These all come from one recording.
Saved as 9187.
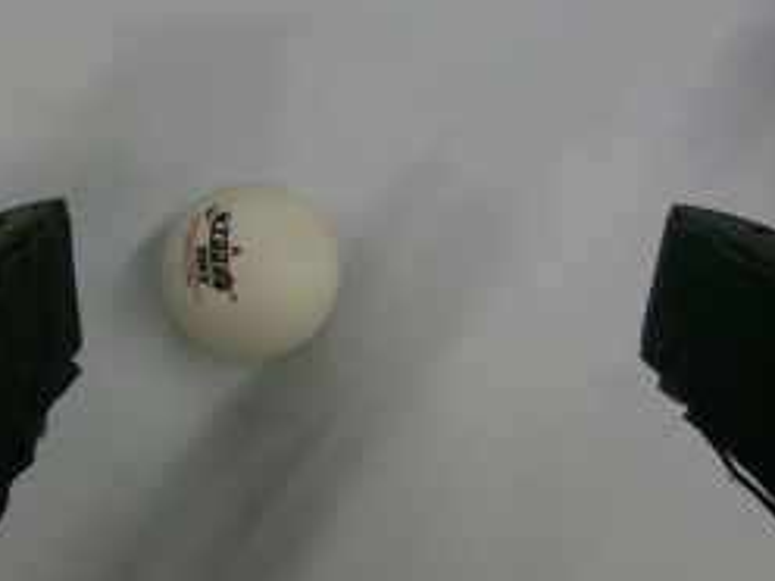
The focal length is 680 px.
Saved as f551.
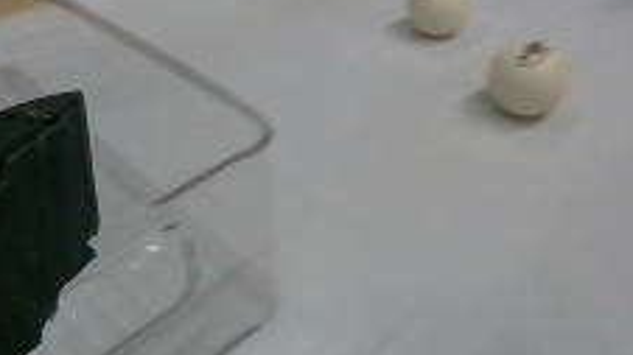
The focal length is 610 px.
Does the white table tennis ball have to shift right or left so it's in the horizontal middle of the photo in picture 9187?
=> right
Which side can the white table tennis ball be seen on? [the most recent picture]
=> right
